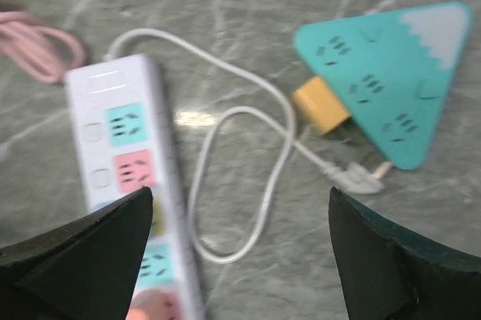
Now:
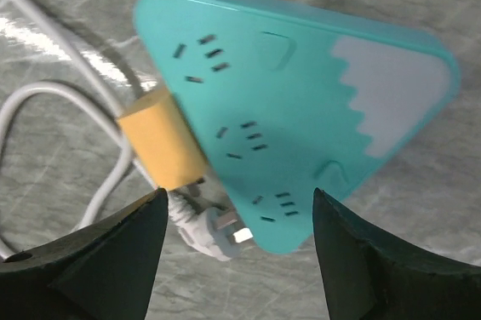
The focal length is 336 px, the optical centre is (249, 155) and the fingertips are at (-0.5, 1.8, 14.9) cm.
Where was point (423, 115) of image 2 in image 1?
[463, 34]
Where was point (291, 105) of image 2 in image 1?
[388, 56]
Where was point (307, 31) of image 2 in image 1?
[385, 16]
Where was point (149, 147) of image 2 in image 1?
[319, 102]
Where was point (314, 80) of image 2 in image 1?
[396, 38]
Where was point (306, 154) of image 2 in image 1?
[406, 82]
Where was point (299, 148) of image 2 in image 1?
[400, 80]
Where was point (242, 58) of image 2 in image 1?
[355, 42]
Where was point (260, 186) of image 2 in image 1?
[384, 116]
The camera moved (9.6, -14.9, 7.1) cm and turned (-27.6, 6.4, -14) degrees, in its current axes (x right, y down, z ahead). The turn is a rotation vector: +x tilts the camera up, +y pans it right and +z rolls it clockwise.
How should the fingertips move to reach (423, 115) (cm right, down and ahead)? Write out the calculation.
In image 1: (463, 34)
Lens distortion: small
With the camera's turn undone = (463, 34) rotated by (27.6, -6.4, 14) degrees = (517, -109)
Shift in y = -109 - 115 = -224 px
Pixels from centre = -109 - 155 = -264 px
Depth = (focal length * move down - pixels from centre * move ahead) / shift = (336 * (-14.9) - (-264) * 7.1) / (-224) = (-5006.4 - (-1874.4)) / (-224) = -3132 / (-224) = 14.0 cm
Right of the camera = (x - centre x) * depth / focal length = (423 - 249) * 14.0 / 336 = 7.2 cm
Down from the camera = (y - centre y) * depth / focal length = (115 - 155) * 14.0 / 336 = -1.7 cm
Offset = (right, down, depth) - fingertips = (7.2, -1.7, 14.0) - (-0.5, 1.8, 14.9) = (7.7, -3.5, -0.9) cm
Between the fingers? no
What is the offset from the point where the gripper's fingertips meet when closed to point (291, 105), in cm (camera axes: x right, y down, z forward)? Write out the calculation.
In image 1: (388, 56)
Lens distortion: small
With the camera's turn undone = (388, 56) rotated by (27.6, -6.4, 14) degrees = (424, -107)
Shift in y = -107 - 105 = -212 px
Pixels from centre = -107 - 155 = -262 px
Depth = (focal length * move down - pixels from centre * move ahead) / shift = (336 * (-14.9) - (-262) * 7.1) / (-212) = (-5006.4 - (-1860.2)) / (-212) = -3146.2 / (-212) = 14.8 cm
Right of the camera = (x - centre x) * depth / focal length = (291 - 249) * 14.8 / 336 = 1.9 cm
Down from the camera = (y - centre y) * depth / focal length = (105 - 155) * 14.8 / 336 = -2.2 cm
Offset = (right, down, depth) - fingertips = (1.9, -2.2, 14.8) - (-0.5, 1.8, 14.9) = (2.4, -4.0, -0.1) cm
Between the fingers? no
